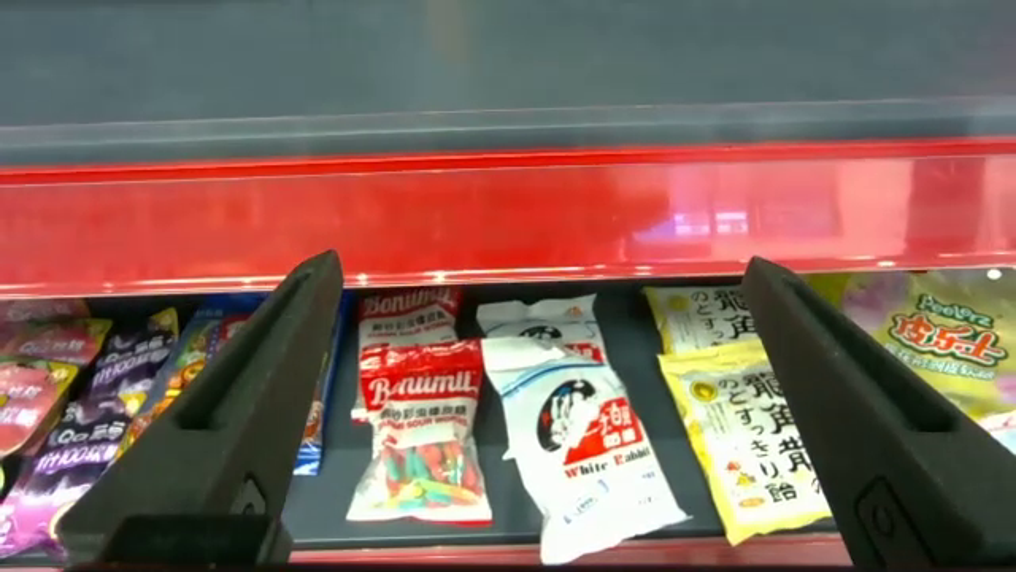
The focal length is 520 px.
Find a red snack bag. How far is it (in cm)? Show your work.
Location: (421, 483)
Endpoints: (419, 347), (419, 518)
Span in the image = 518 - 347 = 171 px
True span ~ 16.2 cm
Depth = focal length * true span / span in the image = 520 * 16.2 / 171 = 49.3 cm
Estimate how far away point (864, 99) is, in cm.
14.8
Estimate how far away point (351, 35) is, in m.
0.197
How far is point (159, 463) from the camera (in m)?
0.072
